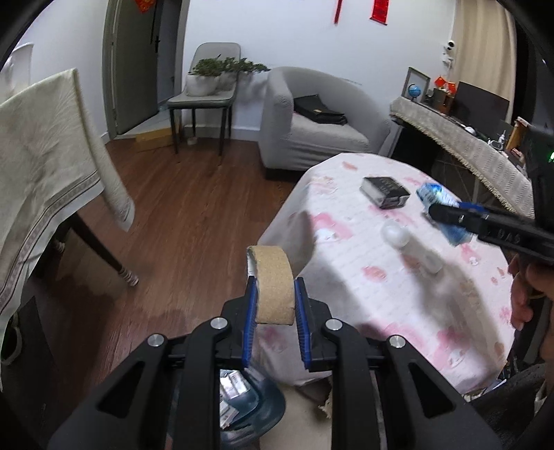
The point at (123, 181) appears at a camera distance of 42.0 inches.
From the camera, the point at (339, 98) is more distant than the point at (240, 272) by 17.4 inches.
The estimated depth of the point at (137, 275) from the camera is 26.6 inches.
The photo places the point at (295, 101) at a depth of 48.4 inches.
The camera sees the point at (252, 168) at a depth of 51.4 inches.
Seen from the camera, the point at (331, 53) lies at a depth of 43.9 inches.
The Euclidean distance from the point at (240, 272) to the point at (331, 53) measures 62.1 inches.
